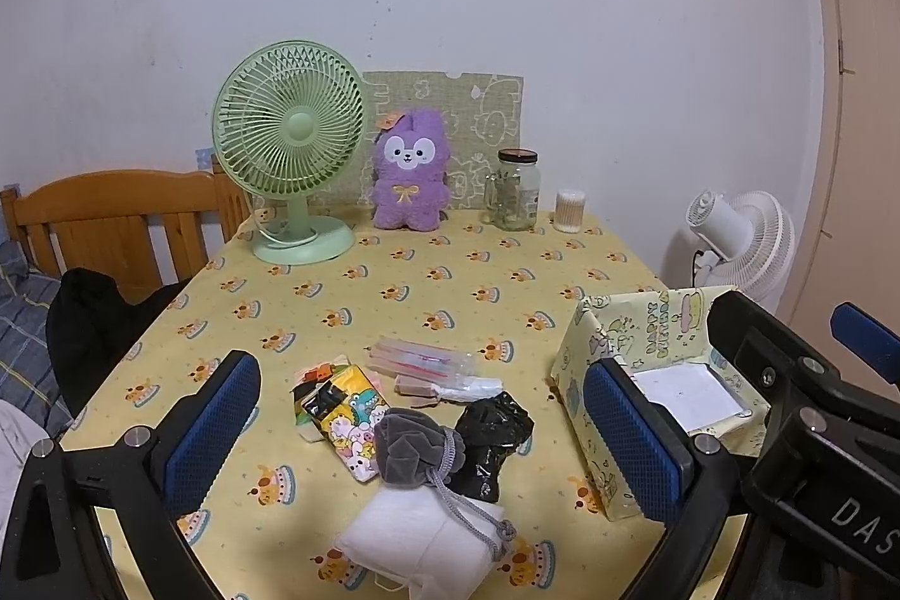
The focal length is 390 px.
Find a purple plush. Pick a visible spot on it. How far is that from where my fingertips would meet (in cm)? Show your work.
Where the fingertips would meet: at (419, 344), depth ≈ 13.1 cm
Purple plush: at (409, 152), depth ≈ 68.8 cm
Ahead = object depth - fingertip depth = 68.8 - 13.1 = 55.7 cm
Right of the fingertips ≈ -1.8 cm
Down from the fingertips ≈ -19.6 cm
Straight-line distance = sqrt(ahead^2 + right^2 + down^2) = sqrt(55.7^2 + (-1.8)^2 + (-19.6)^2) = 59.1 cm
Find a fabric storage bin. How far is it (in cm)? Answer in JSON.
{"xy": [646, 330], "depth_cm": 30.6}
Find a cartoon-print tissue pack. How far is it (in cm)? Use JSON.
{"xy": [346, 407], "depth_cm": 25.9}
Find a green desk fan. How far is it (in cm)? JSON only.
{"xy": [289, 118], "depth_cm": 45.6}
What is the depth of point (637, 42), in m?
0.68
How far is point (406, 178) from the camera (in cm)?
68.3
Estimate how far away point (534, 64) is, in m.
0.71
